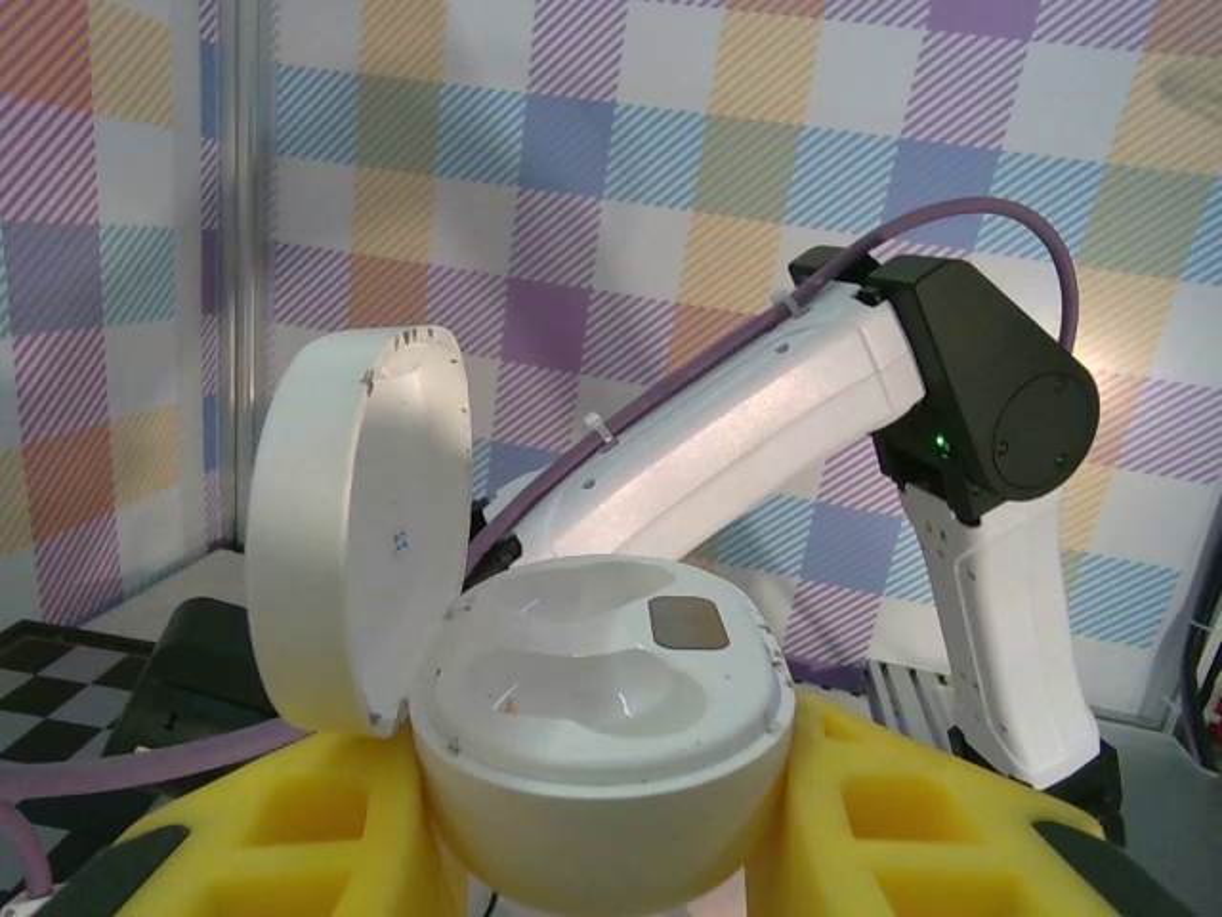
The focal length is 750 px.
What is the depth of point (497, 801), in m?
0.06
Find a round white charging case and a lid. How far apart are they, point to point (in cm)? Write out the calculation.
Round white charging case: pixel (600, 702), depth: about 6.8 cm
Lid: pixel (325, 530), depth: about 5.9 cm
Difference in the image plane: about 2.7 cm
Depth difference = 6.8 - 5.9 = 0.9 cm
Distance = sqrt(difference in the image plane^2 + depth difference^2) = sqrt(2.7^2 + 0.9^2) = 2.8 cm
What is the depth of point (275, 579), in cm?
6.0
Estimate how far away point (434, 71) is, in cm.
73.7
